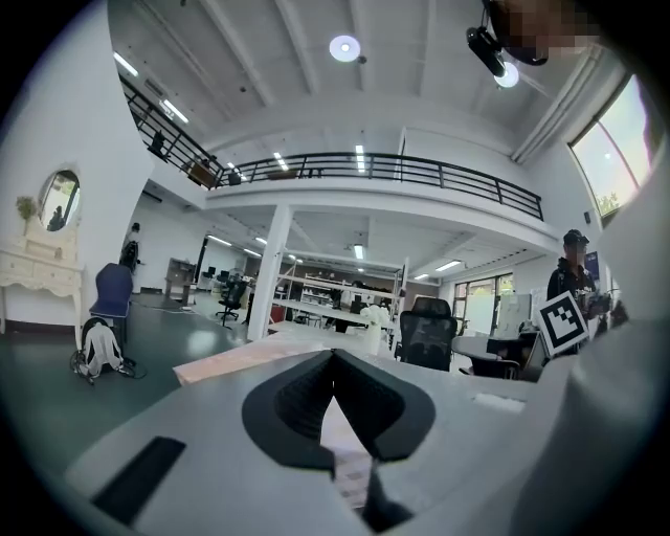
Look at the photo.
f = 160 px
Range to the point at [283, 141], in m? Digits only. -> 4.9
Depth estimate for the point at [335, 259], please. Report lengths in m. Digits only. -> 2.3
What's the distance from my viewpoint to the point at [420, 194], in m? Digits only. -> 2.0
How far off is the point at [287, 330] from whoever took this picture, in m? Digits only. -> 2.3
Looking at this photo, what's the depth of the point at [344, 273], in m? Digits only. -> 6.9
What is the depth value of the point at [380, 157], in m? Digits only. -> 2.5
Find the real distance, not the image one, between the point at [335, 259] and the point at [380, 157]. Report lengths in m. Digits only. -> 2.1
